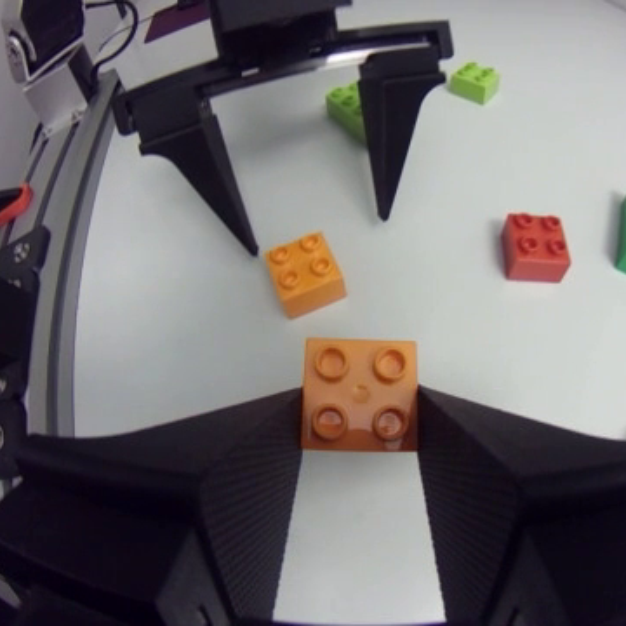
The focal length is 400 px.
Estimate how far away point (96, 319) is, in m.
0.204
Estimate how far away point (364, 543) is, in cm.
14.0
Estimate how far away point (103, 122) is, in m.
0.297
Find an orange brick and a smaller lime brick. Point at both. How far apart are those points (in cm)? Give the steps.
Orange brick: at (359, 372), depth: about 10.9 cm
Smaller lime brick: at (475, 80), depth: about 27.6 cm
Difference across the image: about 21.2 cm
Depth difference = 27.6 - 10.9 = 16.7 cm
Distance = sqrt(difference across the image^2 + depth difference^2) = sqrt(21.2^2 + 16.7^2) = 27.0 cm
